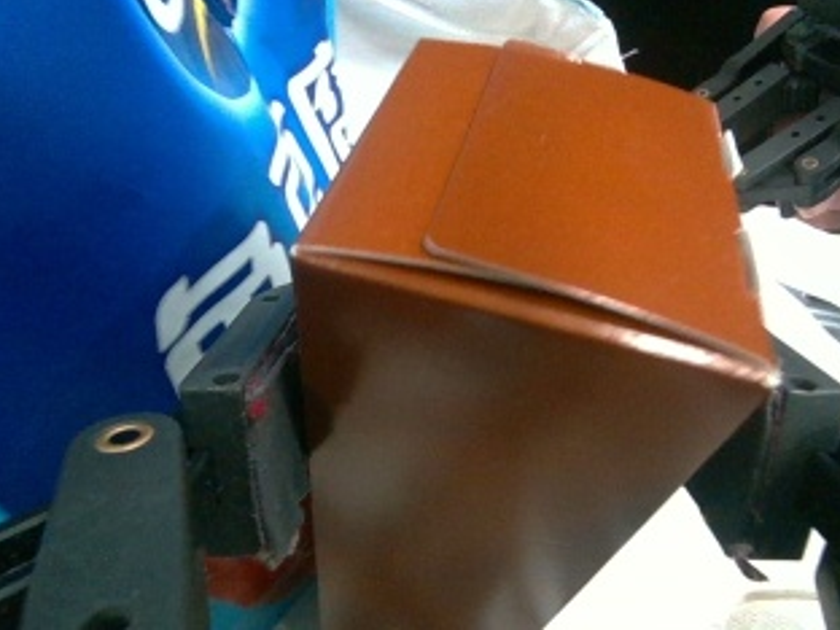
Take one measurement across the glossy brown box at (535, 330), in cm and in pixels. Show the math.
True span ~ 5.2 cm
Opposite edges: (302, 349), (759, 312)
Span in pixels = sqrt((759 - 302)**2 + (349 - 312)**2) = 458 px
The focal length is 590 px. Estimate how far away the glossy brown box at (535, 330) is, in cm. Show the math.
Distance from the camera = focal length * true span / span in pixels = 590 * 5.2 / 458 = 6.7 cm
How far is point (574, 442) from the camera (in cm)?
7.2
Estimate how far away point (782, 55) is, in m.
0.229
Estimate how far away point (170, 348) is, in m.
0.086
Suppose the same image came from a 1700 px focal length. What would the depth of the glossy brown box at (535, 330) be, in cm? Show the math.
Distance from the camera = focal length * true span / span in pixels = 1700 * 5.2 / 458 = 19.3 cm
